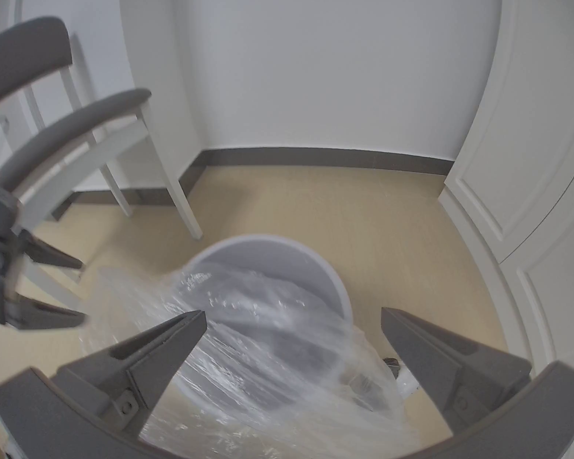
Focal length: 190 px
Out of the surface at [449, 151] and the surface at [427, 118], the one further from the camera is the surface at [449, 151].
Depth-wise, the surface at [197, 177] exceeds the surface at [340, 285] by 55cm.
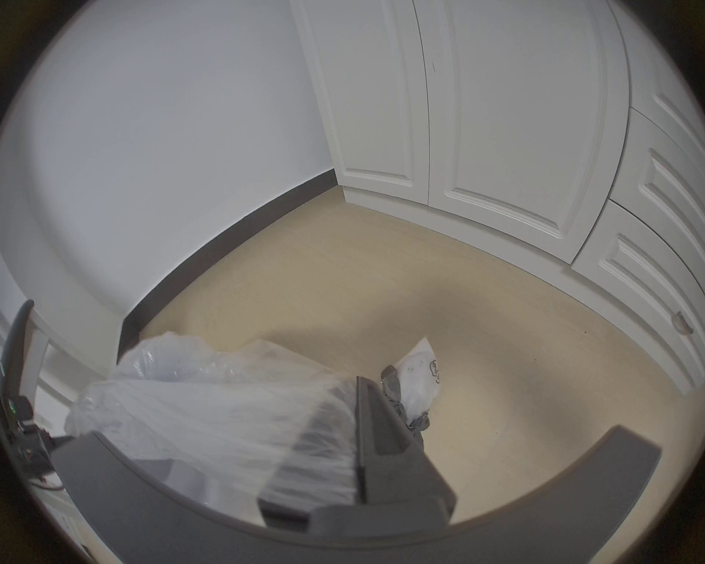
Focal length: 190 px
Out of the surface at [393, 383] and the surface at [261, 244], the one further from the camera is the surface at [261, 244].
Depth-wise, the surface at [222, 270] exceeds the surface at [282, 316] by 20cm.
